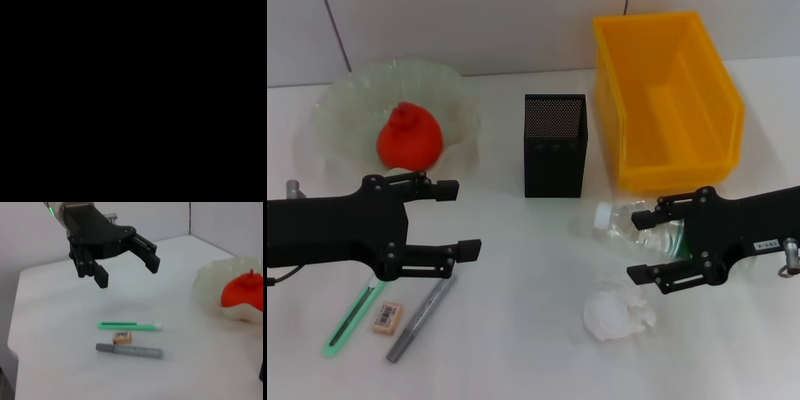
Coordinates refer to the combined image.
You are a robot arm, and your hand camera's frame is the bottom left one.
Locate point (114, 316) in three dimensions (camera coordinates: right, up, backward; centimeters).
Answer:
(-4.0, -3.2, -51.1)

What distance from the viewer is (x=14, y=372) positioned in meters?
0.98

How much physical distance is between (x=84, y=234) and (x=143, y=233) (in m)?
0.58

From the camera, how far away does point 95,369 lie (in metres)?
0.39

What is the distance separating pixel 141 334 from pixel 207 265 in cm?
21.7

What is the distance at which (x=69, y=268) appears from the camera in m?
0.76

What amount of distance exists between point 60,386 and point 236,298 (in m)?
0.33

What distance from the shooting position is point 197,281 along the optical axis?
0.50 m

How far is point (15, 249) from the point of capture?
2.518ft

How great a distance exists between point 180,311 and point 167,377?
17.3cm

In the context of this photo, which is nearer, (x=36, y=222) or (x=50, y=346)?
(x=50, y=346)

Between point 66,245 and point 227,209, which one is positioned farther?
point 66,245

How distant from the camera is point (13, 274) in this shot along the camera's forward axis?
0.80m

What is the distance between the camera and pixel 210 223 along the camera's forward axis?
0.78 meters

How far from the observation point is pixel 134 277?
66.4cm

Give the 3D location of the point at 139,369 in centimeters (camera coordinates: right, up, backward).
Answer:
(0.8, -10.3, -38.1)

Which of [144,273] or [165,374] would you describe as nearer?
[165,374]
